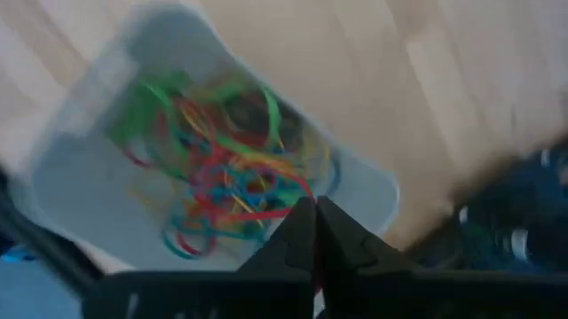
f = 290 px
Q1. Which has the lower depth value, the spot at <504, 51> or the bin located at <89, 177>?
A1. the bin located at <89, 177>

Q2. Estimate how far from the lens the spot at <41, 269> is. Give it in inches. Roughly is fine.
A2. 9 in

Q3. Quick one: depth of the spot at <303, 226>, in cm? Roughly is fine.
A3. 8 cm

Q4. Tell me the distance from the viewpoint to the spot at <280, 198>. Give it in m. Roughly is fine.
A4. 0.26 m

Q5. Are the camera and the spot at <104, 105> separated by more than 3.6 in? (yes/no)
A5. yes

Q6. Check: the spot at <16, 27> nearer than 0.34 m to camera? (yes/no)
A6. yes

